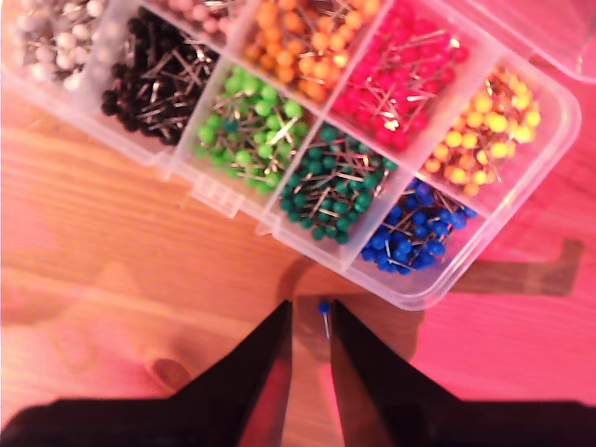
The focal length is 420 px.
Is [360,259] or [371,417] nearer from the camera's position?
[371,417]

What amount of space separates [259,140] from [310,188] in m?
0.018

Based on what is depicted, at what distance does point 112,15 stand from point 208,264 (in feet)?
0.232

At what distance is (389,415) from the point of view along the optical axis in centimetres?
7.1

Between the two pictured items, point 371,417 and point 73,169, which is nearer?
point 371,417

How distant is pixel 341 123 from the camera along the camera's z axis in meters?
0.097

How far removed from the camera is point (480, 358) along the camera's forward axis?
0.139 m

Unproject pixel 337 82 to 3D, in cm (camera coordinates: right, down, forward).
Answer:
(0.8, -3.5, 10.2)

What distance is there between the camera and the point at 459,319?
0.134m

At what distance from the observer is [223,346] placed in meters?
0.142

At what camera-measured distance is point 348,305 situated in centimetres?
13.4

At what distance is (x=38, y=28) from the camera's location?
0.323 ft

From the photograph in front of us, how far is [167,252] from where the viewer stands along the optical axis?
0.130 m

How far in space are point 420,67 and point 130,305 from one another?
11.2cm

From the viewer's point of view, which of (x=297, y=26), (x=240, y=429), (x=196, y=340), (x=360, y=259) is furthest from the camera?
(x=196, y=340)

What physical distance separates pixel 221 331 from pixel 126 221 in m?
0.046

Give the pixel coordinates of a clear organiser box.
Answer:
[416, 296]

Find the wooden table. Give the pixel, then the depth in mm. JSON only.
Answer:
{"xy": [112, 270], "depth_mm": 133}

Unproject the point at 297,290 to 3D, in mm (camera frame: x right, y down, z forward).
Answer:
(-2, 20, 133)
